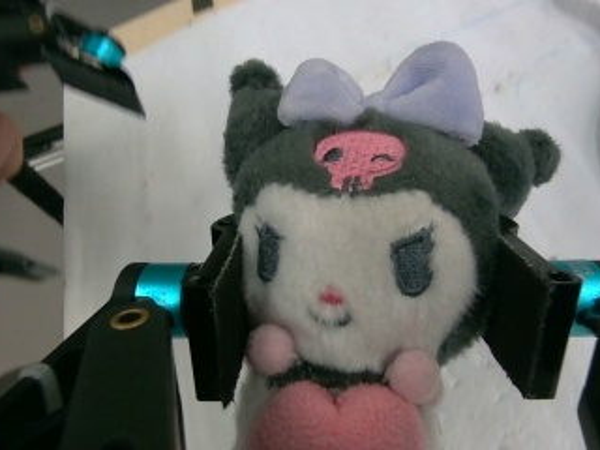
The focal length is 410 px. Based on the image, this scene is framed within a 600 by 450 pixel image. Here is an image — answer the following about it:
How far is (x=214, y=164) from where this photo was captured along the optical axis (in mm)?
273

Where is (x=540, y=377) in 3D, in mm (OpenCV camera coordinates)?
(43, 27, 71)

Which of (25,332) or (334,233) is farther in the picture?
(25,332)

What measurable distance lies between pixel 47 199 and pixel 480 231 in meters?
0.354

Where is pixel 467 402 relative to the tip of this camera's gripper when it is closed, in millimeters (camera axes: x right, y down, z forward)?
(58, 69, 58)

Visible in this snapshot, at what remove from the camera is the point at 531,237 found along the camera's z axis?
19.4 centimetres

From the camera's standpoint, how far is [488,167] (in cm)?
8.2

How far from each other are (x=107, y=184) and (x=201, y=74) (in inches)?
4.37

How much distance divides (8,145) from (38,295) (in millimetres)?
1096

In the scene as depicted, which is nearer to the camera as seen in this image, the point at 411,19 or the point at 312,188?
the point at 312,188

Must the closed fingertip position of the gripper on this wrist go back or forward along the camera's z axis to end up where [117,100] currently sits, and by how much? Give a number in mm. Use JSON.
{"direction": "forward", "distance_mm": 75}

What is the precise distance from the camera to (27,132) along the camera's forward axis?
53.85 inches

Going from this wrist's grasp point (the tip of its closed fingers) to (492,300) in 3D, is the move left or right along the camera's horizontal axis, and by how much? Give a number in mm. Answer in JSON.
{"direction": "right", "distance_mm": 25}

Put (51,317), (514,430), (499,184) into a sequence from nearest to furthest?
(499,184) → (514,430) → (51,317)

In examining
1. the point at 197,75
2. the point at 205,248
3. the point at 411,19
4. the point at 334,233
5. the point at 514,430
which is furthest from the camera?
the point at 197,75

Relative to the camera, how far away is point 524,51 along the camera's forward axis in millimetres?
250

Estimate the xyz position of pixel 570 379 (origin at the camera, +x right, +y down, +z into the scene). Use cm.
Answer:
(11.2, 6.4, 16.3)

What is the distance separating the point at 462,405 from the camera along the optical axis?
0.170 meters

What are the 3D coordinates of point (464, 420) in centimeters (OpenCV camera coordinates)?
(6.9, 8.2, 16.7)

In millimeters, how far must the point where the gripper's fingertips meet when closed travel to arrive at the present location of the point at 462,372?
104

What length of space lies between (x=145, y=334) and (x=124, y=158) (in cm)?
26.6

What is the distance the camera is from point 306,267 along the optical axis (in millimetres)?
62

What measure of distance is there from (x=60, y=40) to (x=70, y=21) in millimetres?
13

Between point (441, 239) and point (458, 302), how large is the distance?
0.036 ft

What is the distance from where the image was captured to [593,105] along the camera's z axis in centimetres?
21.9

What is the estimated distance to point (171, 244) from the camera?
9.90 inches
